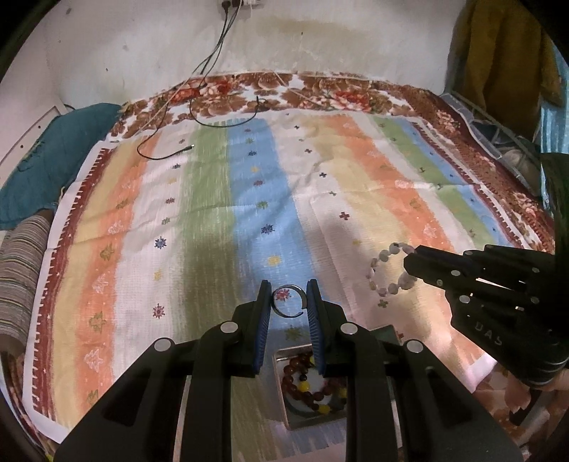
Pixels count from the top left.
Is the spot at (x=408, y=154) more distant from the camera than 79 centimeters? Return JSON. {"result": false}
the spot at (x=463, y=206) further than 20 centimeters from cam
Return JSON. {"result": true}
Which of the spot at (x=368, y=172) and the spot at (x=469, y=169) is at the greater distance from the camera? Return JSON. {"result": "spot at (x=469, y=169)"}
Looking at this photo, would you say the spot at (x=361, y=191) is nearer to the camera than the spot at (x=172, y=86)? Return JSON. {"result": true}
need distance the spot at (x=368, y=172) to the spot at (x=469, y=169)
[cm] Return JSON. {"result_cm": 53.0}
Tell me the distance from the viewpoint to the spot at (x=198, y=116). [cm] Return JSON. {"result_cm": 61.9}
